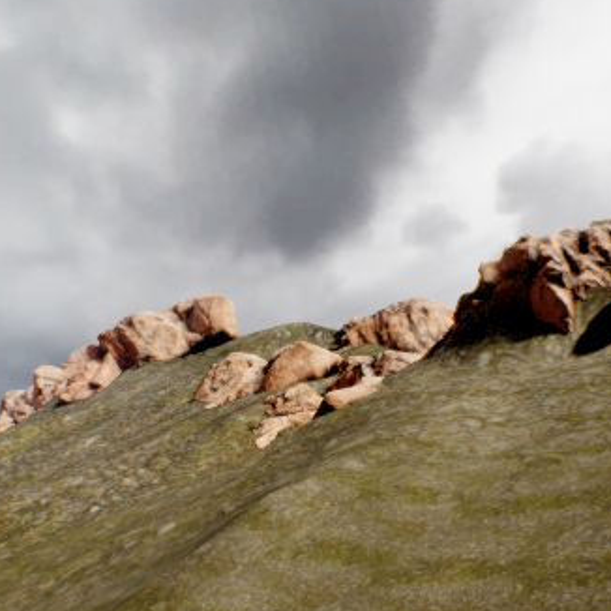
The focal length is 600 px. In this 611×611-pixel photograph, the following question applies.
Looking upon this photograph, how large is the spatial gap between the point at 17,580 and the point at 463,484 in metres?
19.5

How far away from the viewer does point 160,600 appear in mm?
11182

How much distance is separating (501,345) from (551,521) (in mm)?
19428

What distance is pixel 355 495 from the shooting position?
48.2 ft

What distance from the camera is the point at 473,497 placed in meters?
13.4

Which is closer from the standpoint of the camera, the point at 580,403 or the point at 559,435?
the point at 559,435

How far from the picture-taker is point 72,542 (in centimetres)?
2793

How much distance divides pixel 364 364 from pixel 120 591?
4190cm

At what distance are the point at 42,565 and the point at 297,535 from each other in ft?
57.2

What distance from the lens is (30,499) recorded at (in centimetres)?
4632

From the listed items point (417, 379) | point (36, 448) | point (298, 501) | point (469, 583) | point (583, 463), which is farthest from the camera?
point (36, 448)

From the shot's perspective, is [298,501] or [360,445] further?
[360,445]

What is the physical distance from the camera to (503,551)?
9.83 metres

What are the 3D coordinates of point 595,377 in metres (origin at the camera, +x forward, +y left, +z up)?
(21.35, -10.41, -2.78)

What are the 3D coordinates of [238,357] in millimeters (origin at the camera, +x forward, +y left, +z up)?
(79177, 8795, -7553)

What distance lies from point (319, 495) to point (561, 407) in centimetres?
901

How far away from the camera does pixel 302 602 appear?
9.90 meters

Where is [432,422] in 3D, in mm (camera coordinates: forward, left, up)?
(19887, -4283, -4124)

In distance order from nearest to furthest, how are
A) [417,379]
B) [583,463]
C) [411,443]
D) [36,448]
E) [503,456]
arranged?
[583,463] → [503,456] → [411,443] → [417,379] → [36,448]

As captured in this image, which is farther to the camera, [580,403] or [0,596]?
[0,596]

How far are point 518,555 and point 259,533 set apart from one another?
6099 millimetres

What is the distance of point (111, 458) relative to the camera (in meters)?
55.5

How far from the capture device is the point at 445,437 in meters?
18.4
